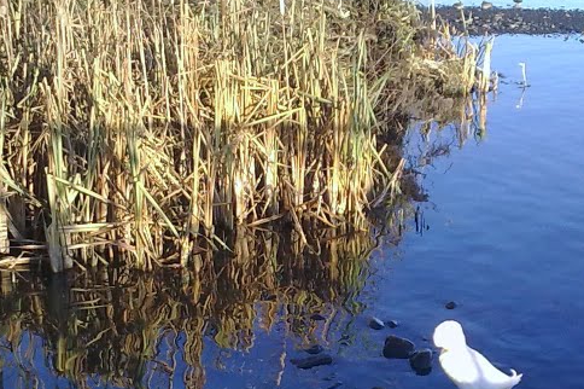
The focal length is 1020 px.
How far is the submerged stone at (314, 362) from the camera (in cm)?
787.9
